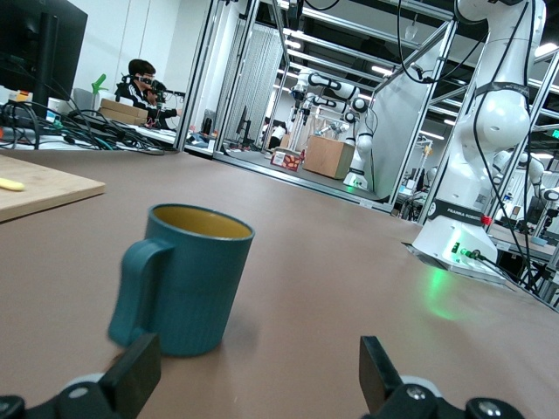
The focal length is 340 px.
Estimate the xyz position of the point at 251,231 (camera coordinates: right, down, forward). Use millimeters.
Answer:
(-25, 15, 274)

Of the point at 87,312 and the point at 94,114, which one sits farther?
the point at 94,114

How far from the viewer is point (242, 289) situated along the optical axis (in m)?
0.388

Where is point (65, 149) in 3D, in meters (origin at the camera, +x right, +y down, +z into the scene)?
(-0.569, -0.167, 0.880)

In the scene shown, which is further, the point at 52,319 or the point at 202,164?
the point at 202,164

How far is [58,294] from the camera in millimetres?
277

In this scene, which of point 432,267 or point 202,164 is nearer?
point 432,267

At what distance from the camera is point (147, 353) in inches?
5.37

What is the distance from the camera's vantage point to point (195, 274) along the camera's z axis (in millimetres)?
235

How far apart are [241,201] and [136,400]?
774mm

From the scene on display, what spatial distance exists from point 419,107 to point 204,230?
7.382ft

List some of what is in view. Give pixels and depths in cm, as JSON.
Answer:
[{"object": "cup", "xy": [185, 279], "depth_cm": 23.4}]

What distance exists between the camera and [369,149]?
2.703m

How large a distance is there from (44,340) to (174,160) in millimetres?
1123

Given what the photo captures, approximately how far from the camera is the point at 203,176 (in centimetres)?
111.5

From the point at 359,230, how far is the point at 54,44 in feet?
3.421

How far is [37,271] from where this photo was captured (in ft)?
0.987

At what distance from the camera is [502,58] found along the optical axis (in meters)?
0.759
